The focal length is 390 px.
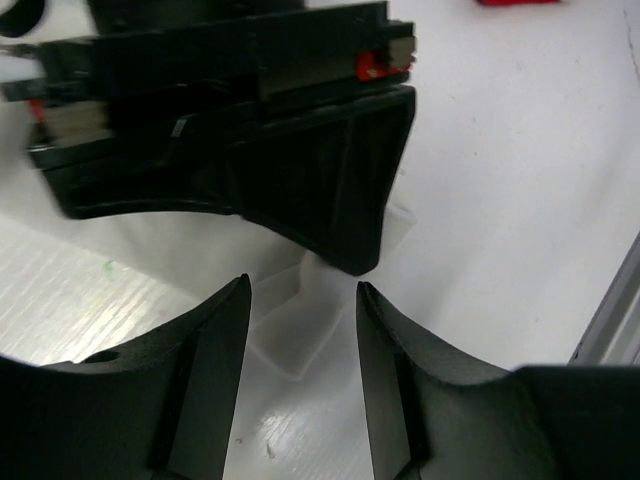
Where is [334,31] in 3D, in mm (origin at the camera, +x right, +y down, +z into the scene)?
(4, -49, 90)

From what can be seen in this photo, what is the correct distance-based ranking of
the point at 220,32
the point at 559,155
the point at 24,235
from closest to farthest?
the point at 220,32 → the point at 24,235 → the point at 559,155

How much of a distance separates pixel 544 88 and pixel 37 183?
266 millimetres

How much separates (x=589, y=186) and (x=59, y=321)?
0.28 metres

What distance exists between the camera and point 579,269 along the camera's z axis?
0.718 ft

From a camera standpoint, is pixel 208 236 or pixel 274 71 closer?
pixel 274 71

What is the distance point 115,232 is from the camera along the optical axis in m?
0.17

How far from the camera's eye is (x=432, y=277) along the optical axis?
0.20m

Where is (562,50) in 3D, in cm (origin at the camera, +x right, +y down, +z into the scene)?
(14.6, -11.5, 23.2)

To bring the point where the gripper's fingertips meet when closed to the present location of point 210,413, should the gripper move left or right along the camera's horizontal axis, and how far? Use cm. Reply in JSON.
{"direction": "left", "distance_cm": 2.1}

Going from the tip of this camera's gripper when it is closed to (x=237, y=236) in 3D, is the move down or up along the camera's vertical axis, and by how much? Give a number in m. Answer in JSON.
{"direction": "up", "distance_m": 0.020}

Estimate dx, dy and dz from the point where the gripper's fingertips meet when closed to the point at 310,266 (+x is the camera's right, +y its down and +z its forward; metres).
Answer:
(0.002, -0.006, 0.036)

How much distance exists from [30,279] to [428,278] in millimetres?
178

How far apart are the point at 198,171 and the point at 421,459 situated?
0.260 feet

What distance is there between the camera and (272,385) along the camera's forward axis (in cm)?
17.6

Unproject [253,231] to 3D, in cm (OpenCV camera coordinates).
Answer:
(-3.0, -0.5, 18.1)

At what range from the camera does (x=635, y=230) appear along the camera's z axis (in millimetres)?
230

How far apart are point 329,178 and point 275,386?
10.1cm

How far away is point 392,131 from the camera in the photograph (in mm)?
125

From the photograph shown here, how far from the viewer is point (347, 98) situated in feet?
0.34

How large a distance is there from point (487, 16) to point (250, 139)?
0.655 feet

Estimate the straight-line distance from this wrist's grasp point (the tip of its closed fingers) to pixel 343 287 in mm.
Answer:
42

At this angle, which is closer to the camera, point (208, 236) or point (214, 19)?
point (214, 19)

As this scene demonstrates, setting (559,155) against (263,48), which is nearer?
(263,48)

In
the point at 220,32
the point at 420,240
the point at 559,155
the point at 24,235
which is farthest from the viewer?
the point at 559,155

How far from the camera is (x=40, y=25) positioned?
0.553 ft

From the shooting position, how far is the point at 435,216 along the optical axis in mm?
202
